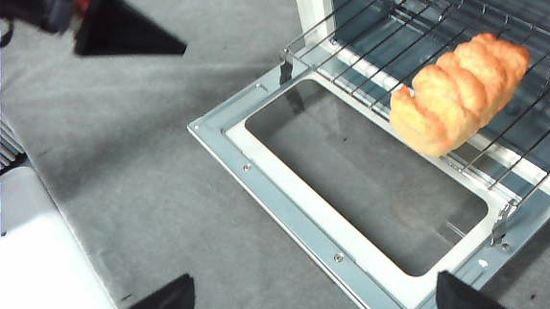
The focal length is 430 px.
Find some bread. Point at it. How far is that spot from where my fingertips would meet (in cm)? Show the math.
Where the fingertips would meet: at (318, 286), depth ≈ 12.3 cm
Bread: at (462, 90), depth ≈ 29.3 cm
Ahead = object depth − fingertip depth = 29.3 − 12.3 = 17.0 cm
Right of the fingertips ≈ 9.9 cm
Down from the fingertips ≈ -9.2 cm
Straight-line distance = √(ahead² + right² + down²) = √(17.0² + 9.9² + (-9.2)²) = 21.7 cm
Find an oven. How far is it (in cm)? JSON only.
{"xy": [385, 215], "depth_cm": 39.0}
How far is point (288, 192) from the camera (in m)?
0.375
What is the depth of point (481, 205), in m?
0.382
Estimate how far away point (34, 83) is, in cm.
56.6
